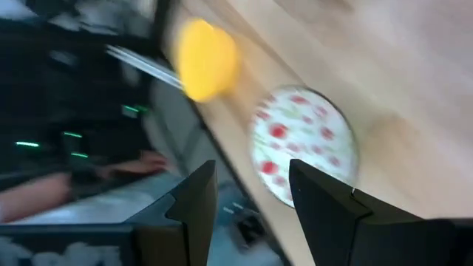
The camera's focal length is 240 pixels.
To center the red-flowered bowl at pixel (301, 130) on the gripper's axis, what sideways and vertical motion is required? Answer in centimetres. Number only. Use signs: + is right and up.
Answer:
6.0, -3.4
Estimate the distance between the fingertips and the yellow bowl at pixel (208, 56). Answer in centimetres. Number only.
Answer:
28.9
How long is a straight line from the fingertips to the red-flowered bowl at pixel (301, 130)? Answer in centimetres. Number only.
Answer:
16.7
